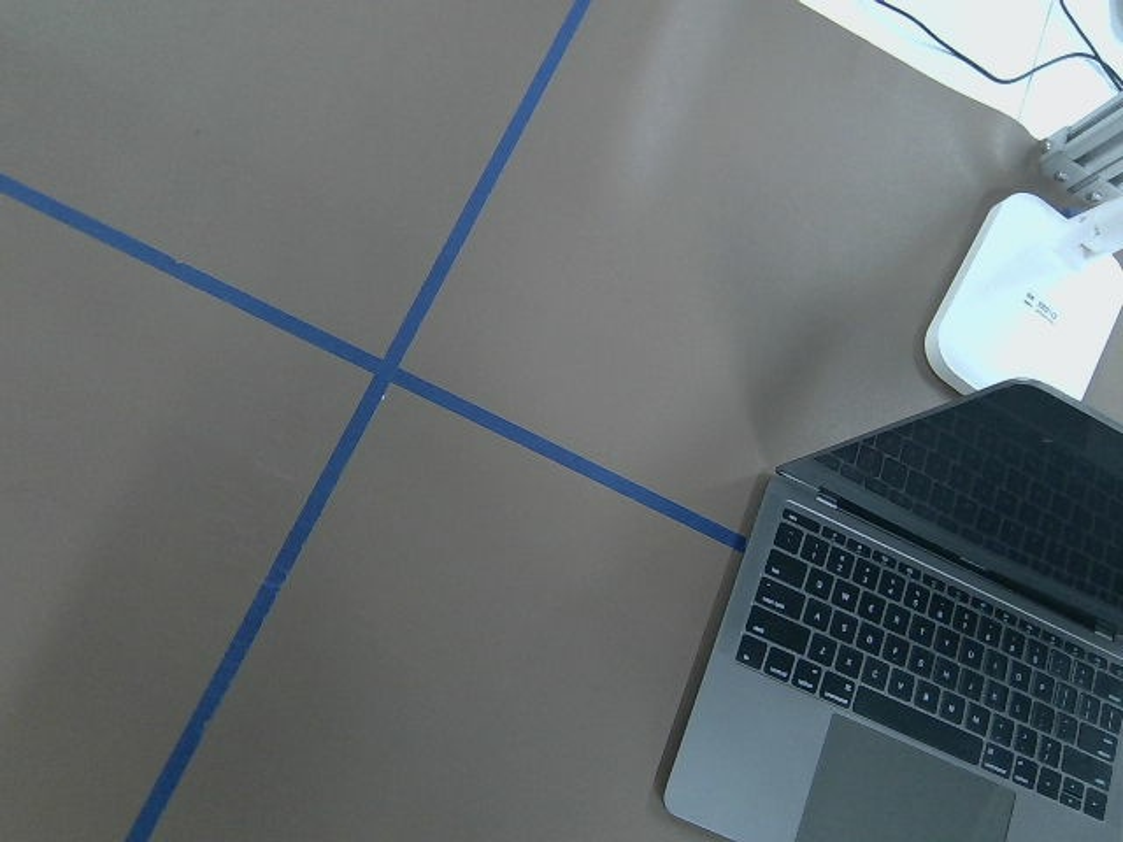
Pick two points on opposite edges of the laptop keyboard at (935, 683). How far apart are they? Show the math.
Real span ≈ 10.3 cm
Opposite edges: (912, 737), (975, 594)
Span in the image = √((975 - 912)² + (737 - 594)²) = 156 px
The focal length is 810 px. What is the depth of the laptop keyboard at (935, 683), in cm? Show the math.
Depth = focal length × real span / span in the image = 810 × 10.3 / 156 = 53.5 cm
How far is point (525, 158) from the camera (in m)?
0.54
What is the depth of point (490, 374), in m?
0.50
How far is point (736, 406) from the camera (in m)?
0.53
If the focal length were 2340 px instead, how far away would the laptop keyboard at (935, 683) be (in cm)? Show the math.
Depth = focal length × real span / span in the image = 2340 × 10.3 / 156 = 154.5 cm
